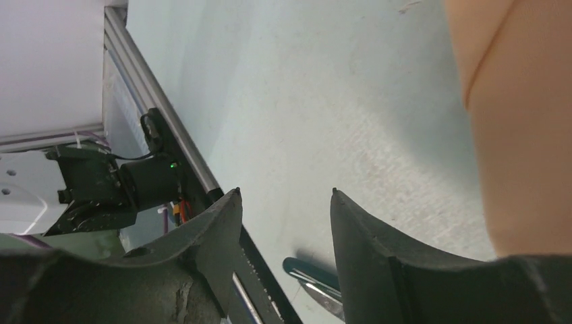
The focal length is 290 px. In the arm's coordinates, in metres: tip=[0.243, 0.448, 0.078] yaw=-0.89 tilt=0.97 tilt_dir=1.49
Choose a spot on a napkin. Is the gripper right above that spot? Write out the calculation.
Napkin: at (527, 135)
Where the gripper would land: (357, 168)
Gap right in the picture ≈ 0.084 m
Gap up in the picture ≈ 0.035 m
Picture right, in the arm's axes = (cos(yaw), sin(yaw)) = (cos(-0.89), sin(-0.89)) = (0.629, -0.777)
Picture up, in the arm's axes = (-sin(yaw), cos(yaw)) = (0.777, 0.629)
Move = gap right × picture right + gap up × picture up = 0.084 × (0.629, -0.777) + 0.035 × (0.777, 0.629) = (0.080, -0.043) m
Goal = tip + move = (0.243, 0.448) + (0.080, -0.043) = (0.323, 0.405) m
Length of the move = √(0.080² + (-0.043)²) = 0.091 m
Lined up (within 0.02 m)? 0.091 ≥ 0.02, so no
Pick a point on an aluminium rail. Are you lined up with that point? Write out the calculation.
Aluminium rail: at (150, 89)
Where the gripper would land: (357, 168)
Gap right in the picture ≈ -0.339 m
Gap up in the picture ≈ 0.039 m
Picture right, in the arm's axes = (cos(yaw), sin(yaw)) = (cos(-0.89), sin(-0.89)) = (0.629, -0.777)
Picture up, in the arm's axes = (-sin(yaw), cos(yaw)) = (0.777, 0.629)
Move = gap right × picture right + gap up × picture up = -0.339 × (0.629, -0.777) + 0.039 × (0.777, 0.629) = (-0.183, 0.288) m
Goal = tip + move = (0.243, 0.448) + (-0.183, 0.288) = (0.060, 0.736) m
Length of the move = √((-0.183)² + 0.288²) = 0.341 m
Lined up (within 0.02 m)? 0.341 ≥ 0.02, so no
